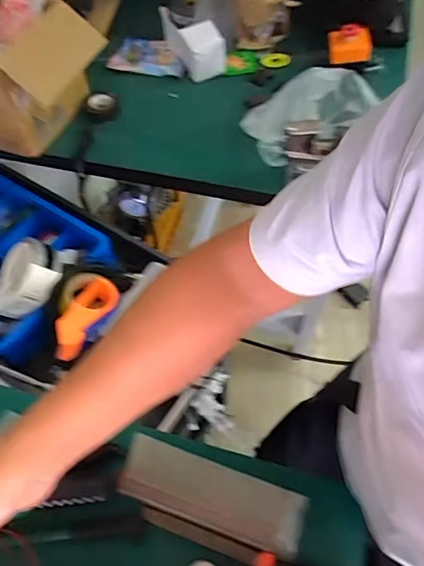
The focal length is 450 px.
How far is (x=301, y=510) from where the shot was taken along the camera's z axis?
0.546 m

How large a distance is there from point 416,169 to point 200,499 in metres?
0.475

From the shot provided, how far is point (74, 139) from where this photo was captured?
895 mm

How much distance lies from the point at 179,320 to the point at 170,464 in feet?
0.983

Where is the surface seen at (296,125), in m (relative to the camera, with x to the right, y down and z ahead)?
(0.147, -0.274, 0.782)

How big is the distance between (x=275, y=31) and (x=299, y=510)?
3.266 ft

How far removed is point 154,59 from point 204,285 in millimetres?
896

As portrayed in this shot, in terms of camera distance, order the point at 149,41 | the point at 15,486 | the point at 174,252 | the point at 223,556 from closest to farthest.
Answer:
the point at 15,486 → the point at 223,556 → the point at 149,41 → the point at 174,252

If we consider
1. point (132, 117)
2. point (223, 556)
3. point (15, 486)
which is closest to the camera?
point (15, 486)

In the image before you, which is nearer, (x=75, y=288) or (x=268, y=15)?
(x=75, y=288)

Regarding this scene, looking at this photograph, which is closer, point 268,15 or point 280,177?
point 280,177

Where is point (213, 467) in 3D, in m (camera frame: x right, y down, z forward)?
(0.002, 0.236, 0.580)

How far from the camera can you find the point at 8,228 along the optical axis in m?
0.990

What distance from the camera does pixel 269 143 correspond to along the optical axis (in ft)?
2.845

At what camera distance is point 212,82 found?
3.414 feet

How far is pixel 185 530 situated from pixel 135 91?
0.883 metres

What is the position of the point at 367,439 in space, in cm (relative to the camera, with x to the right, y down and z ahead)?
(14.3, 14.4, 41.6)

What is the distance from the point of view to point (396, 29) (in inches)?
42.45

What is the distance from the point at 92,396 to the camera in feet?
1.123

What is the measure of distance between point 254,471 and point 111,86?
34.02 inches

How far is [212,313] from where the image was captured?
0.368 meters

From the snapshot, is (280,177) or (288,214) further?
(280,177)

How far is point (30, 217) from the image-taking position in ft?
3.154
